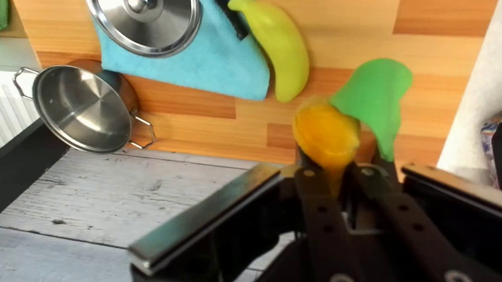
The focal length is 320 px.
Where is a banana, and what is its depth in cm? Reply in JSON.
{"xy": [286, 49], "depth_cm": 24.5}
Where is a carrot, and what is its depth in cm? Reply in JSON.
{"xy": [327, 131], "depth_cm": 13.7}
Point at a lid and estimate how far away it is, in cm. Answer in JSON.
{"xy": [138, 27], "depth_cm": 26.9}
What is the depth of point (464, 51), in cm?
24.4
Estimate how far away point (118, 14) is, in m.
0.27
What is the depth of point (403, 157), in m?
0.31
